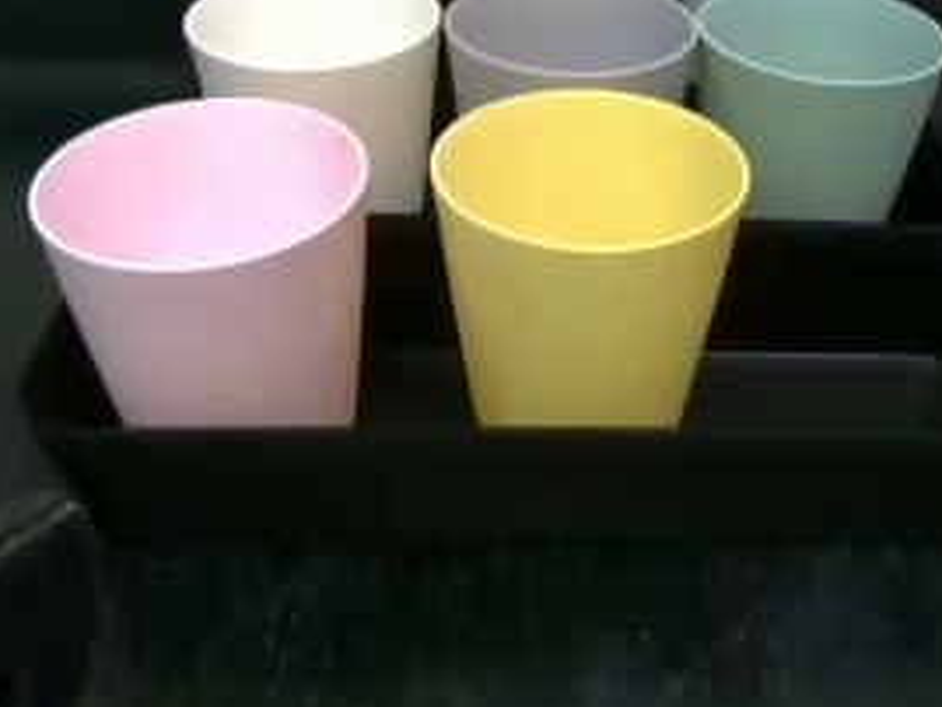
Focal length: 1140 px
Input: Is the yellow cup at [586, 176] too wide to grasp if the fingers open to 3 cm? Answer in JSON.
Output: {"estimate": true}
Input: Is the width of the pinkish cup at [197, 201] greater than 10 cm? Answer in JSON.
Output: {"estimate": false}
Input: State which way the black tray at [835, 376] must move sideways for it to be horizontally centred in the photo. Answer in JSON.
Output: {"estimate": "left"}
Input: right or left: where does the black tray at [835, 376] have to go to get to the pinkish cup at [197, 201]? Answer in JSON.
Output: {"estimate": "left"}
